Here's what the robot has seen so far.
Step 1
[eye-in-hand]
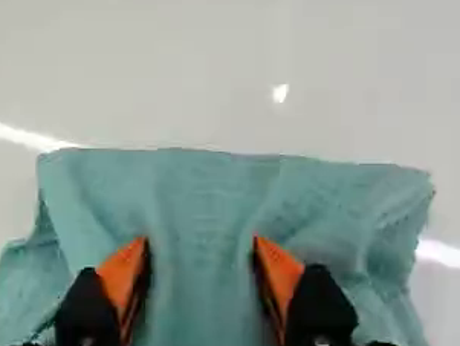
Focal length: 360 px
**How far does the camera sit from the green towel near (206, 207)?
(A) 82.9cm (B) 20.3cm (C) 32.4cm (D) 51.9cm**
(B)

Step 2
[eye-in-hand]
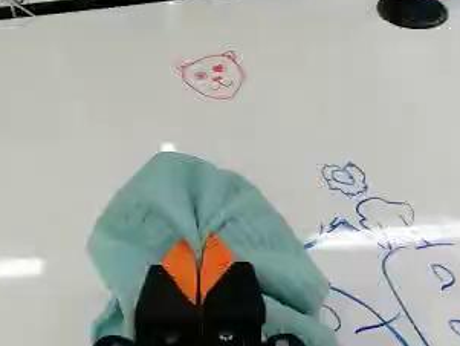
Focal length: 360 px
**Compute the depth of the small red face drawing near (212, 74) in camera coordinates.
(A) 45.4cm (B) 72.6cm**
(A)

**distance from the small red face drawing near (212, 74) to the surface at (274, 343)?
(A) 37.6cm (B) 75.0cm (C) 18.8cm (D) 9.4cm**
(A)

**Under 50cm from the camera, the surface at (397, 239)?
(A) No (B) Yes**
(B)

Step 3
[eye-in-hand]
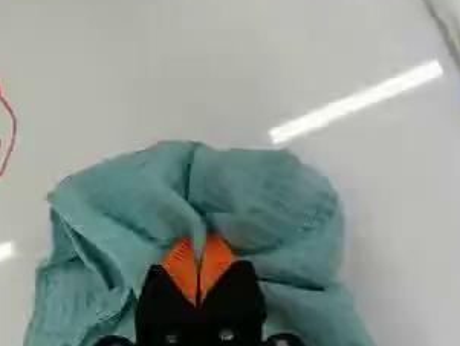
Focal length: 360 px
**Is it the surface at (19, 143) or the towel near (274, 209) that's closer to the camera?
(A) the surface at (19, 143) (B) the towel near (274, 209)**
(B)

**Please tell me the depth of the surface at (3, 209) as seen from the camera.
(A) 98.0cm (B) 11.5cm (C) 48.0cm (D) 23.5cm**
(D)

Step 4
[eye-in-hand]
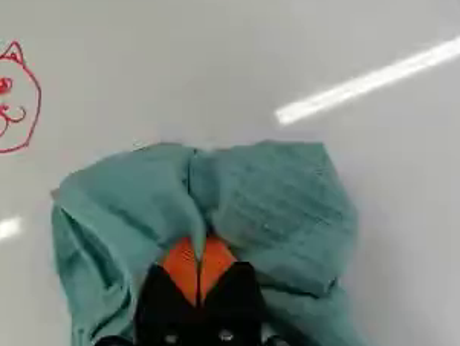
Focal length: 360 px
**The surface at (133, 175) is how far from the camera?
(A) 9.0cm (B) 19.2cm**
(B)

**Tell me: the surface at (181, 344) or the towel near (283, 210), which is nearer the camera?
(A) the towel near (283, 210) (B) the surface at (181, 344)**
(B)

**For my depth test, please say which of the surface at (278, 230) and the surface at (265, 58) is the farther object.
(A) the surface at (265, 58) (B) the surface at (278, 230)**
(A)

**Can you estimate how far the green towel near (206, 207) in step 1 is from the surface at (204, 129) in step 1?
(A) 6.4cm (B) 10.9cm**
(A)

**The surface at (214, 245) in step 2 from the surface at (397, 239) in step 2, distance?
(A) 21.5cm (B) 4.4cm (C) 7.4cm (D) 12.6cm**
(A)

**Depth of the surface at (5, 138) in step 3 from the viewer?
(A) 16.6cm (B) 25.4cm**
(B)

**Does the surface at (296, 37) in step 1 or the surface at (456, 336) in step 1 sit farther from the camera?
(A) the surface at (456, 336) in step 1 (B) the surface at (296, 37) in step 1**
(B)

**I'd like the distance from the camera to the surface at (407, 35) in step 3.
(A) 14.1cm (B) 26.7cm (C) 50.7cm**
(B)

